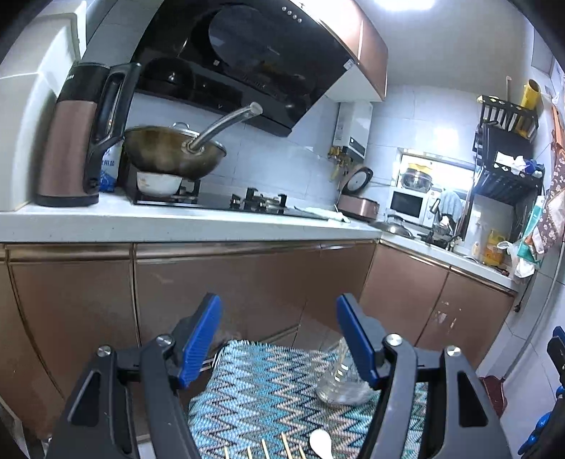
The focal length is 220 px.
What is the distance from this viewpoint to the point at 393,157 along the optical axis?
160.5 cm

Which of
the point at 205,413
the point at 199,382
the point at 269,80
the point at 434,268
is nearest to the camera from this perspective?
the point at 205,413

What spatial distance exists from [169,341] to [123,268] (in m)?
0.317

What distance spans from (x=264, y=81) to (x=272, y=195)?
66.4 centimetres

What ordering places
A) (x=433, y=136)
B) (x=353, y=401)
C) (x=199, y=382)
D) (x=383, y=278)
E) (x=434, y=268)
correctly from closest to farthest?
1. (x=353, y=401)
2. (x=199, y=382)
3. (x=434, y=268)
4. (x=383, y=278)
5. (x=433, y=136)

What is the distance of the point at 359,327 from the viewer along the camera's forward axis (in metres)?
0.089

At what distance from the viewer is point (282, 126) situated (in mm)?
1083

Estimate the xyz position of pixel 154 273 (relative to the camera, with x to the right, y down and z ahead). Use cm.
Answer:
(-23.2, 7.8, 34.5)

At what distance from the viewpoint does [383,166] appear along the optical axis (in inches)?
65.36

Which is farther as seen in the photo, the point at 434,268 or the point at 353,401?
the point at 434,268

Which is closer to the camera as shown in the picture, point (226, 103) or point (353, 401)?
point (353, 401)

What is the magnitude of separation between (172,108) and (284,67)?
1.609 feet

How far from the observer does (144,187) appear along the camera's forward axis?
0.397 metres

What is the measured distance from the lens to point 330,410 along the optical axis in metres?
0.353

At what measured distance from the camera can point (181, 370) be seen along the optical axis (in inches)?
2.47

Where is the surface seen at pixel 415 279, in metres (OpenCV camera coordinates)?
(0.714, 0.262, 1.000)

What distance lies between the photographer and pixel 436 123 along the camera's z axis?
133.2cm

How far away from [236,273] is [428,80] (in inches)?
82.08

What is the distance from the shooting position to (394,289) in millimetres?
1082

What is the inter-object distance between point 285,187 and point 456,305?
3.947ft

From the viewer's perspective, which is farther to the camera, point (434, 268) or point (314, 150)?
point (314, 150)

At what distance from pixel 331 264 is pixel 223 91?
2.737ft

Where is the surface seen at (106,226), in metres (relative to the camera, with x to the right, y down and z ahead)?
(-0.269, -0.007, 0.259)
